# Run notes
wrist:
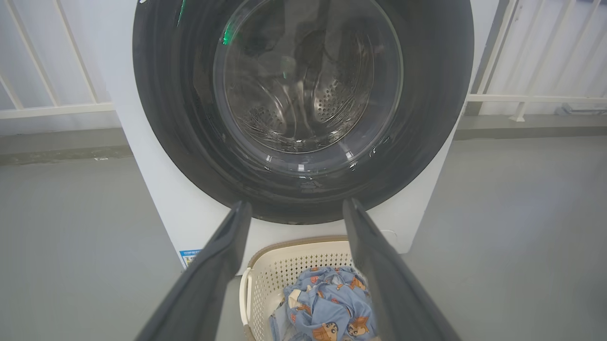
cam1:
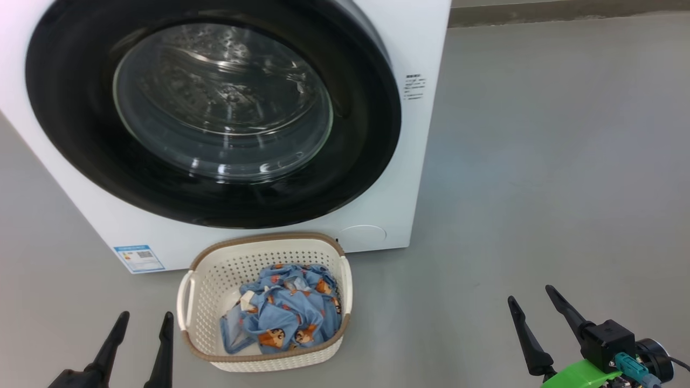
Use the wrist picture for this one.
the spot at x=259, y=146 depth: 43 centimeters.
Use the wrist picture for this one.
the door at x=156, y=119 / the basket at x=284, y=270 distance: 41 centimeters.
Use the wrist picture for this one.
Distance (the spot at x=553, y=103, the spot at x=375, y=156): 162 centimeters.
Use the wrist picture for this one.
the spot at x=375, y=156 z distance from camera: 43 centimeters.
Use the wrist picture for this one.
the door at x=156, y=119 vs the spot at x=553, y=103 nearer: The door at x=156, y=119.
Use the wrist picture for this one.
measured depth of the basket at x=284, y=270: 54 centimeters.
